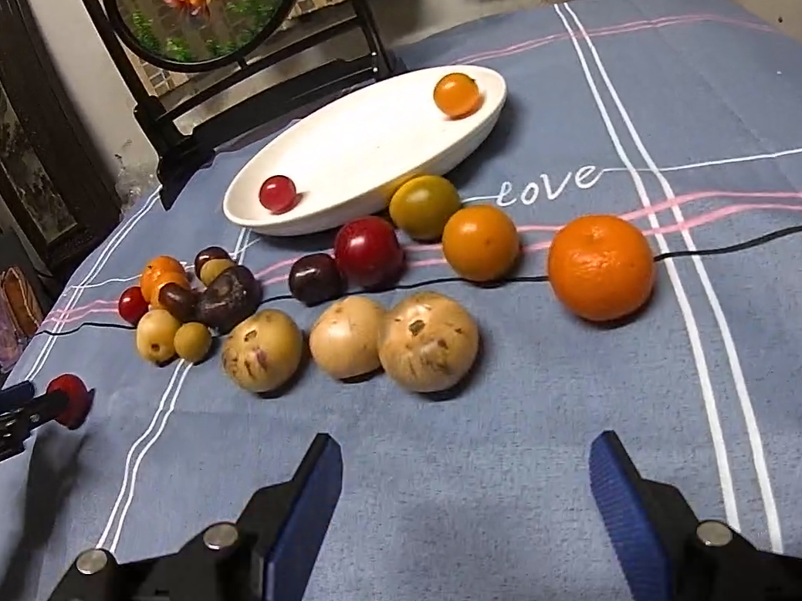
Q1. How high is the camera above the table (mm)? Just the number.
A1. 155

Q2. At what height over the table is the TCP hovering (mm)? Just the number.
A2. 40

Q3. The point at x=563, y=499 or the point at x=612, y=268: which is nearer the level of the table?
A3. point at x=563, y=499

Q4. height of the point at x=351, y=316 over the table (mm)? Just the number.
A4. 21

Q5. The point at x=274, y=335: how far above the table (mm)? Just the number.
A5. 20

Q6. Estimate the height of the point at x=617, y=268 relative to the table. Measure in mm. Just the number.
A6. 23

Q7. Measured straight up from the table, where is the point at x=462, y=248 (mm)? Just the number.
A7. 18

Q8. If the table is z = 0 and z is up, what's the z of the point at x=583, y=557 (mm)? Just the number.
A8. 0

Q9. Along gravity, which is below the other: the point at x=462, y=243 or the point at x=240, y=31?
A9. point at x=462, y=243

